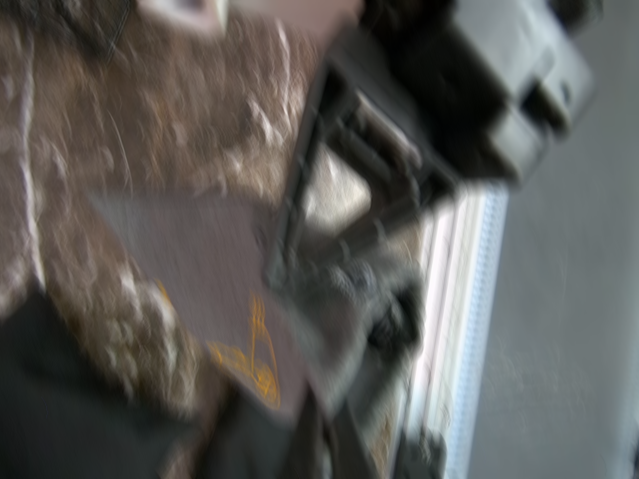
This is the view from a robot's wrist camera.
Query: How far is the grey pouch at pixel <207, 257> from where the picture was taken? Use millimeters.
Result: roughly 187 millimetres
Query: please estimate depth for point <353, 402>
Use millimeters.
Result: roughly 137 millimetres
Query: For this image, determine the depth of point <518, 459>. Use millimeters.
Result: roughly 404 millimetres
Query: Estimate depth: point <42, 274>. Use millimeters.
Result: roughly 248 millimetres
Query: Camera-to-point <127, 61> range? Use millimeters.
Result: roughly 260 millimetres
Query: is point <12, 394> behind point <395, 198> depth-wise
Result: yes
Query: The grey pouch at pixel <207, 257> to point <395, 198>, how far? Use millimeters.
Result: roughly 139 millimetres
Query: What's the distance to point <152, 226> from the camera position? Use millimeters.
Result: roughly 196 millimetres
